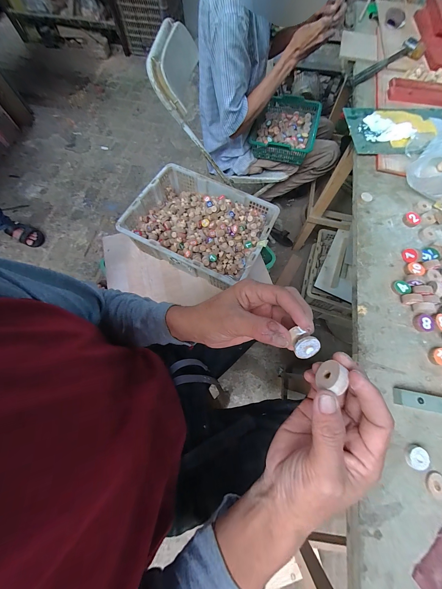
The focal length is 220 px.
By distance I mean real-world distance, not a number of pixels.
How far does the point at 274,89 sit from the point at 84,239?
1178mm

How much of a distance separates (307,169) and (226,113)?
445 mm

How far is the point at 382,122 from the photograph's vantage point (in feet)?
1.50

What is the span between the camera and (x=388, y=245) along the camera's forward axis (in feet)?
1.27

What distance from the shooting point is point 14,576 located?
0.13m

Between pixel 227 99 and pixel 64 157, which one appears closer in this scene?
pixel 227 99

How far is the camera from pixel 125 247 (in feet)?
2.92

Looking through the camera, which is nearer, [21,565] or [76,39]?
[21,565]

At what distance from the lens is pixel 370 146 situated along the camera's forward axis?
0.44 meters

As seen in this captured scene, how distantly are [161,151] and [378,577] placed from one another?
1.97 metres

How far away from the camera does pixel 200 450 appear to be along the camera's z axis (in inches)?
15.88

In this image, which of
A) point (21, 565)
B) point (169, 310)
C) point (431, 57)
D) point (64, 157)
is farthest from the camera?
point (64, 157)

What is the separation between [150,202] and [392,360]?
0.87 meters

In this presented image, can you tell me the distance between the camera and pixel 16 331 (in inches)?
7.40

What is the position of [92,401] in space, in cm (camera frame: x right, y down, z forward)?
(-11.5, 9.5, 21.3)

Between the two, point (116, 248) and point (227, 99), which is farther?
point (116, 248)

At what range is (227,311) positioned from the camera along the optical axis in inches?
8.90

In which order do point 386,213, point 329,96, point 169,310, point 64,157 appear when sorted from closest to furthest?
point 169,310
point 386,213
point 329,96
point 64,157

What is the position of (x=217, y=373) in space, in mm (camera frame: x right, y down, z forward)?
(-8, 196, 583)

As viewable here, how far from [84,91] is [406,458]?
2.59 metres

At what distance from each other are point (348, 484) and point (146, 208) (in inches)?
36.03

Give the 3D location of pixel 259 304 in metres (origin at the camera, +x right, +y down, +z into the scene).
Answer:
(0.043, 0.009, 0.243)

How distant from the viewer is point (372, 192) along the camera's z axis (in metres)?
0.42
